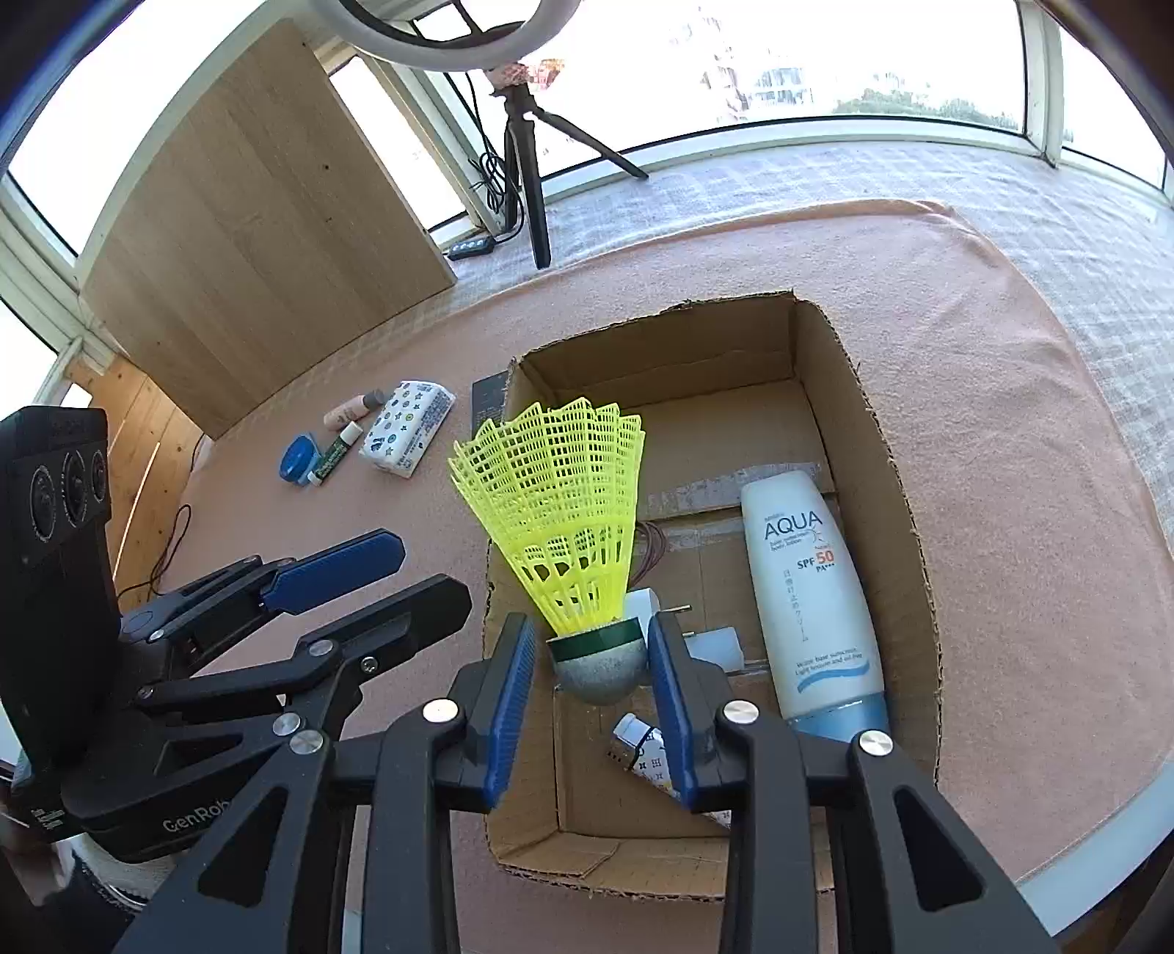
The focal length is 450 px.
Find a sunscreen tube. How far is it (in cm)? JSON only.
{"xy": [808, 595], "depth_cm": 17.1}
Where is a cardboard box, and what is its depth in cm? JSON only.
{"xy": [844, 382], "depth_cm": 18.0}
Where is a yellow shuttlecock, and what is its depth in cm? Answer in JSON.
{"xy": [558, 514], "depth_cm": 13.3}
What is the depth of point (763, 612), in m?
0.187
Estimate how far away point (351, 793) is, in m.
0.061
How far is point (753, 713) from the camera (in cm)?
7.5
